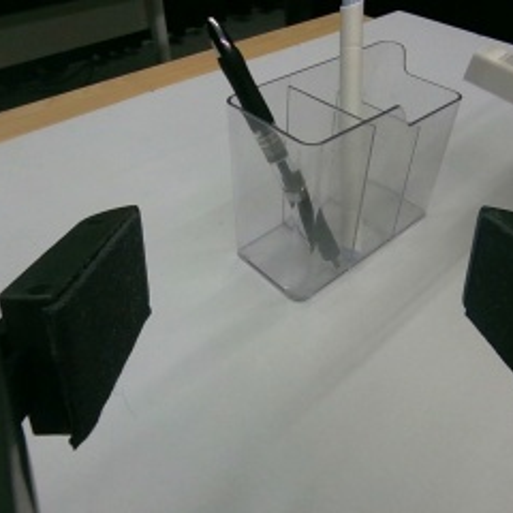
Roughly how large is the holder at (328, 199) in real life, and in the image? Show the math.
Physical size ≈ 14.4 cm
Opposite edges: (235, 222), (430, 83)
Apparent size = sqrt((430 - 235)^2 + (222 - 83)^2) = 239 px
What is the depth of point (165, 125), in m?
0.409
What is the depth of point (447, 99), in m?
0.271
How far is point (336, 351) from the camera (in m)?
0.241
